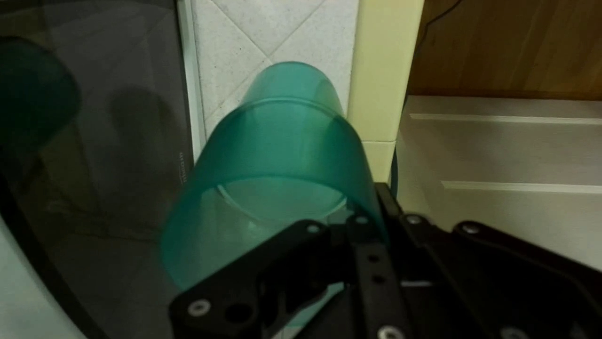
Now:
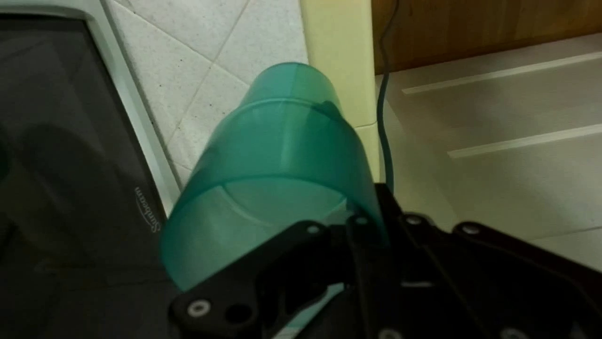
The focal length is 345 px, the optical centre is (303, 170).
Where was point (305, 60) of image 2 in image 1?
[348, 73]
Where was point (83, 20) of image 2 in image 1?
[175, 0]
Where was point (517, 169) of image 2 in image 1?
[503, 210]
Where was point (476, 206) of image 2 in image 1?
hidden
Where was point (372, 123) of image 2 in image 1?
[392, 140]
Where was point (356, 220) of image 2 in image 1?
on the gripper
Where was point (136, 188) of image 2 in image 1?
[180, 153]
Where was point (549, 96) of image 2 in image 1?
[544, 150]
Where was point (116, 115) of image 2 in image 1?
[178, 85]
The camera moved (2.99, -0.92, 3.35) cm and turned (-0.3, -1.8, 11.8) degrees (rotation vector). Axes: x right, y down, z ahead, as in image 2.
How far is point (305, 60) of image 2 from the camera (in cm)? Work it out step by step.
Match in image 1: (348, 73)
Lens distortion: small
With the camera's turn undone = (348, 73) rotated by (0.3, 1.8, -11.8) degrees = (338, 62)
Parallax in x = 338 - 305 = 33 px
Pixels from centre = 338 - 303 = 35 px
Depth = (focal length × move right - pixels from centre × move ahead) / parallax = (345 × 2.99 - 35 × 3.35) / 33 = (1031.55 - 117.25) / 33 = 914.3 / 33 = 27.7 cm
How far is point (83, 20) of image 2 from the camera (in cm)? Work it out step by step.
Match in image 1: (175, 0)
Lens distortion: small
With the camera's turn undone = (175, 0) rotated by (0.3, 1.8, -11.8) degrees = (155, 28)
Parallax in x = 155 - 83 = 72 px
Pixels from centre = 155 - 303 = -148 px
Depth = (focal length × move right - pixels from centre × move ahead) / parallax = (345 × 2.99 - (-148) × 3.35) / 72 = (1031.55 - (-495.8)) / 72 = 1527.35 / 72 = 21.2 cm
